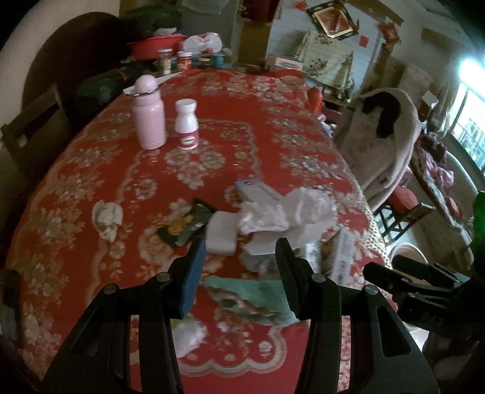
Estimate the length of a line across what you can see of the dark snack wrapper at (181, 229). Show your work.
Real size ≈ 8.9 cm
Edges: (165, 243), (211, 205)
Apparent size = sqrt((211 - 165)^2 + (243 - 205)^2) = 60 px
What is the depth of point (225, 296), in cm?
17.8
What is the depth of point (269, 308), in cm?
17.1
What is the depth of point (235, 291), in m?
0.182
